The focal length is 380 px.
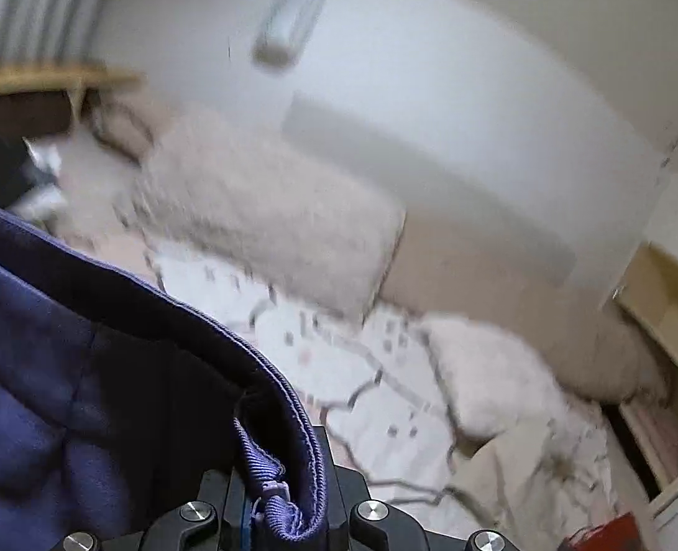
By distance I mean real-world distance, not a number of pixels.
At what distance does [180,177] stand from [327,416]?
65.9cm

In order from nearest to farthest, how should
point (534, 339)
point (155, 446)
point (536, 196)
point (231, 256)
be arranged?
1. point (155, 446)
2. point (231, 256)
3. point (534, 339)
4. point (536, 196)

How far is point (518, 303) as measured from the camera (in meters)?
1.085

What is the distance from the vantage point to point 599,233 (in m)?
1.210

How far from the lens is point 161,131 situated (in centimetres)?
91.2

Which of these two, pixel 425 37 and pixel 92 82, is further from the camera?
pixel 425 37

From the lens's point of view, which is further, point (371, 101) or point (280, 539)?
point (371, 101)

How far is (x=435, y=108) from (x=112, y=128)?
0.972 metres

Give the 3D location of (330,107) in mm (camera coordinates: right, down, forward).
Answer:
(-13, -548, 1170)

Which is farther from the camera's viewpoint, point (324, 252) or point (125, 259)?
point (324, 252)

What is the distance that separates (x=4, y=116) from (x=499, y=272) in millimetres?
1453

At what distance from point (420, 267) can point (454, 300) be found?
0.129m

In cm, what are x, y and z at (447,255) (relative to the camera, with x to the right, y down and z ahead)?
(31.8, -6.5, 109.6)

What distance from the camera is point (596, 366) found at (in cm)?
101.3

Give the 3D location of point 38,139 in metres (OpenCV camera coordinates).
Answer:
(-0.789, -0.420, 0.768)

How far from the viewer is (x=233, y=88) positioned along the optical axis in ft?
3.813

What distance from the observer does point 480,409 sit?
2.024 ft

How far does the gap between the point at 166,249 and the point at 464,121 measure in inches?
38.44

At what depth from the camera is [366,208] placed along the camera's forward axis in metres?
0.980

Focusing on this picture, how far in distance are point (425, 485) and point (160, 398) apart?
0.531 meters

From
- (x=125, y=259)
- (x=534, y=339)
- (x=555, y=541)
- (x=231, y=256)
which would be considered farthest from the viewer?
(x=534, y=339)

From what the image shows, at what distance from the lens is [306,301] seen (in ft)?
2.840

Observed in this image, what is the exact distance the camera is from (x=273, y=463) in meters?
0.087
